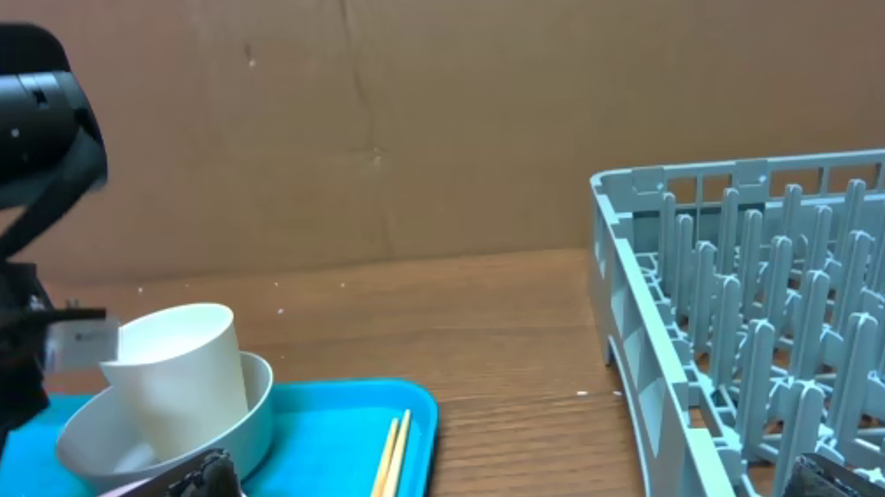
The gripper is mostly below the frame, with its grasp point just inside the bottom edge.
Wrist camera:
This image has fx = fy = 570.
Operator check: the teal tray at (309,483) left or right of TCP?
Left
Which side would I find the white cup at (172,373) on relative to my fingers, left or right?
Left
In the gripper's own frame, what's the up/down move from the current aim to the teal tray?
Down 18.8 cm
In the direction the gripper is pointing, how far off is the white cup at (172,373)?
Approximately 19.4 cm
